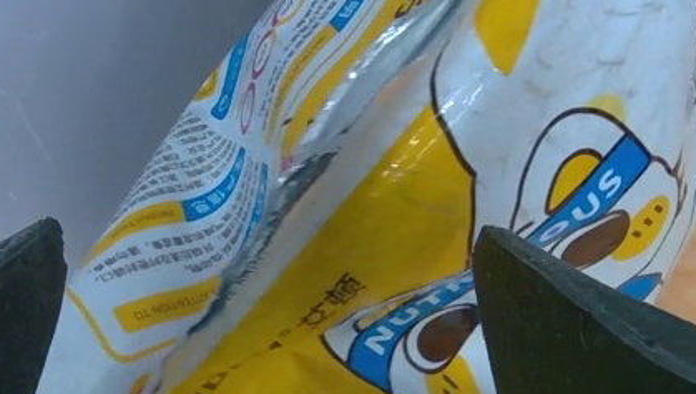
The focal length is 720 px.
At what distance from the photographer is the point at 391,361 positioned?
0.194 m

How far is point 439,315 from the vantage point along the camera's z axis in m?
0.195

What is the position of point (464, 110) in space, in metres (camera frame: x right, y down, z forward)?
(0.023, -0.018, 0.150)

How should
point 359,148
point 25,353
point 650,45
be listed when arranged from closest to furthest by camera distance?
point 25,353 → point 359,148 → point 650,45

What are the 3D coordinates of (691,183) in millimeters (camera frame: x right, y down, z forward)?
(103, -4, 228)

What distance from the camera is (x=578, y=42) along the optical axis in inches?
6.23

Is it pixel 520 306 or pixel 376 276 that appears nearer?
pixel 520 306

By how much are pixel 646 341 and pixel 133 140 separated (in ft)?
0.888

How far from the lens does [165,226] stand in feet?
0.703

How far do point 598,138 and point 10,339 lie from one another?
136 mm

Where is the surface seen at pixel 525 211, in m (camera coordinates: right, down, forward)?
(0.041, 0.003, 0.173)

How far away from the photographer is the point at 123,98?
1.001 feet

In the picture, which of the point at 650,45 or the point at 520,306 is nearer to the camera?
the point at 520,306

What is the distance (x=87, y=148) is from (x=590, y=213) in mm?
199

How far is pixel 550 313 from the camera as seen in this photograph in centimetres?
11.5

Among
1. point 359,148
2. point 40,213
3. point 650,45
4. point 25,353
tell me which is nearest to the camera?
point 25,353

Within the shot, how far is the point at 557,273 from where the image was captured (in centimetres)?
12.4

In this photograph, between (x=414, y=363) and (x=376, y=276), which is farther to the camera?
(x=414, y=363)

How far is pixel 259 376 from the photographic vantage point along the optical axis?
0.171 metres

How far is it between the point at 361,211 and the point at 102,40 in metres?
0.175

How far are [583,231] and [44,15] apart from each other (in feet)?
0.618

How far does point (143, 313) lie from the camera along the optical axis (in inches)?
7.50

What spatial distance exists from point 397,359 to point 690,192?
0.108 metres
